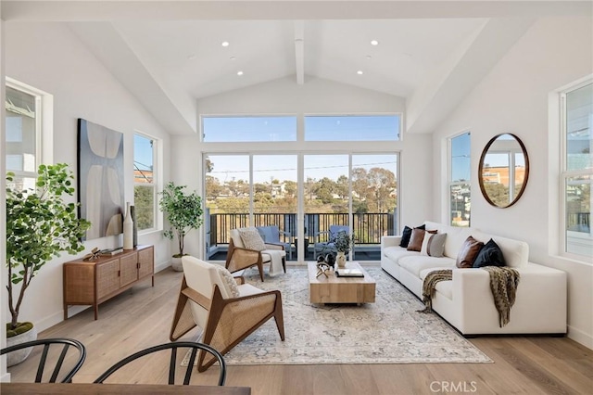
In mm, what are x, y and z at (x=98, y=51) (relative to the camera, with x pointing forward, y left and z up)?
(3984, 2400, 1770)

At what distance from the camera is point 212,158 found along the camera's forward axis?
656 centimetres

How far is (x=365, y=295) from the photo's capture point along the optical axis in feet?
12.6

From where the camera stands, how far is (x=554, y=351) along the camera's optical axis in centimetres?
280

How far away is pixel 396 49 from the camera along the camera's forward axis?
4.66m

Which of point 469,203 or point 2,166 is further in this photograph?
point 469,203

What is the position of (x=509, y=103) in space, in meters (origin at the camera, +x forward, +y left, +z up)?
(4.05, -2.63, 1.16)

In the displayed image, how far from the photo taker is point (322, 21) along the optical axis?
4367 millimetres

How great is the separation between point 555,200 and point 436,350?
80.5 inches

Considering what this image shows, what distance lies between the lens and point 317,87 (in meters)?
6.32

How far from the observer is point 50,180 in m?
2.82

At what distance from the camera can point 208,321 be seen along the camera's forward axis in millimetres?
2506

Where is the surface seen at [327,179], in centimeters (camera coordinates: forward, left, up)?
(647, -61, 36)

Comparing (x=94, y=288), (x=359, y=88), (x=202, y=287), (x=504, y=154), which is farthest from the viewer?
(x=359, y=88)

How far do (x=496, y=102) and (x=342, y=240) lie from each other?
8.93ft

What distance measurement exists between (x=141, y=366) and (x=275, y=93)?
16.7 ft

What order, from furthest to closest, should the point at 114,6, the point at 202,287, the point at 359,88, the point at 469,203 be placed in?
the point at 359,88
the point at 469,203
the point at 202,287
the point at 114,6

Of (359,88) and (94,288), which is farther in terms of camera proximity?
(359,88)

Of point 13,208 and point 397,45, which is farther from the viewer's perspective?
point 397,45

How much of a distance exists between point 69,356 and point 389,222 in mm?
5379

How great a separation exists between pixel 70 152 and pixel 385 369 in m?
3.88

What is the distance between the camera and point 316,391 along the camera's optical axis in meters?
2.25

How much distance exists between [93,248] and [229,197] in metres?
2.89
